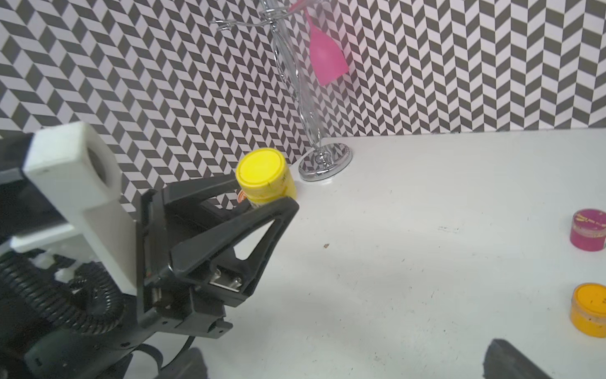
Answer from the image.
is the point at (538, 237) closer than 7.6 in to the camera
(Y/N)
N.

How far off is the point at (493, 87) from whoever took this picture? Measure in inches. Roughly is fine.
20

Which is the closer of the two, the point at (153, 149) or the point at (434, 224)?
point at (434, 224)

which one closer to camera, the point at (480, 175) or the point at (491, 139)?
point at (480, 175)

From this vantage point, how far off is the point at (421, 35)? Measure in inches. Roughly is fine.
22

